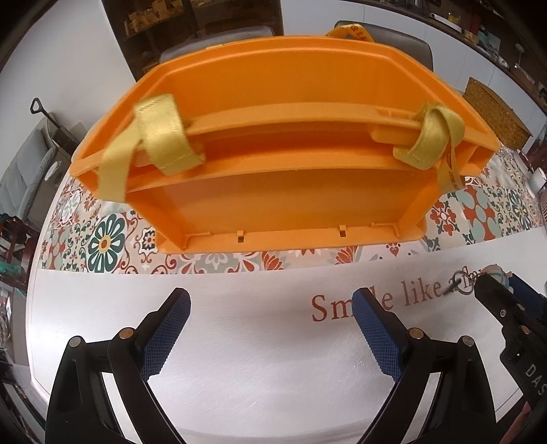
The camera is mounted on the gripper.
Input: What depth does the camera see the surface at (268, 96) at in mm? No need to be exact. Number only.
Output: 218
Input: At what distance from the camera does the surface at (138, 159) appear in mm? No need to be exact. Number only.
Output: 84
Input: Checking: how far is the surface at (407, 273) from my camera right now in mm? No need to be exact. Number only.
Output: 178
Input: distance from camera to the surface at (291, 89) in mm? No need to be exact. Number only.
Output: 209
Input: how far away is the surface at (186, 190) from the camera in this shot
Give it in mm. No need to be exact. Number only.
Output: 132
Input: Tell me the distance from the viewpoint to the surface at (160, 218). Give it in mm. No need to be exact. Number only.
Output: 154
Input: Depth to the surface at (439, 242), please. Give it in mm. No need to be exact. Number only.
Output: 186
